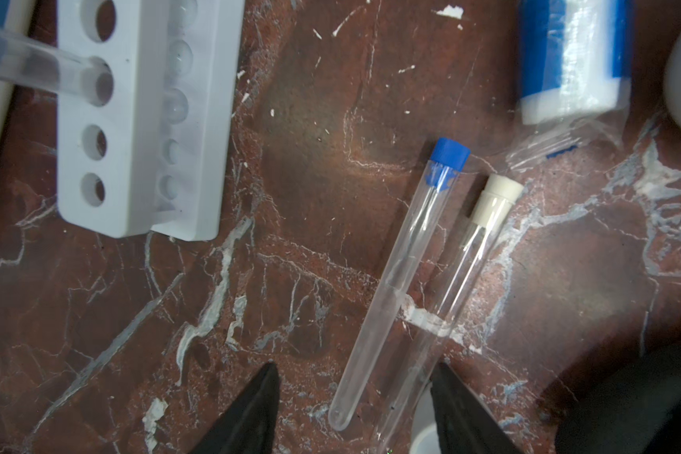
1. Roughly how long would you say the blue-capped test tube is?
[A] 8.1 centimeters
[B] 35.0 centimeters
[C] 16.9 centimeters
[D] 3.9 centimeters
C
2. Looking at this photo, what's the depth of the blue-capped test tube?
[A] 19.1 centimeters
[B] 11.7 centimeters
B
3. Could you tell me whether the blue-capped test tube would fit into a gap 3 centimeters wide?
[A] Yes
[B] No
A
